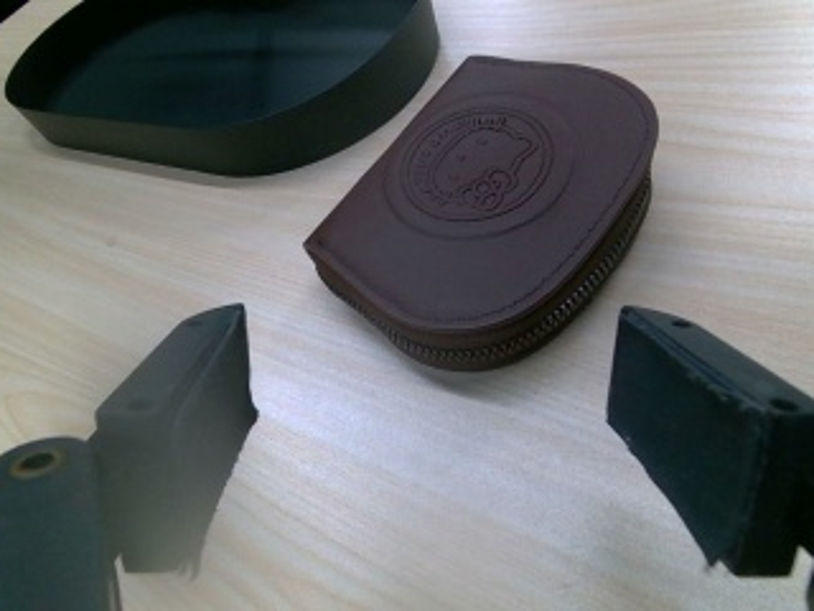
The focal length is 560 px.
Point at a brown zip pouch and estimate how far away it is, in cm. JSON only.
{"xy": [469, 245], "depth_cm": 15.9}
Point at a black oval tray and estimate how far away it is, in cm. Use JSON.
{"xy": [225, 87], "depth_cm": 31.4}
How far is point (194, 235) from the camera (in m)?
0.247
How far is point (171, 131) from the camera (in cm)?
25.2
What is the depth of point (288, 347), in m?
0.194
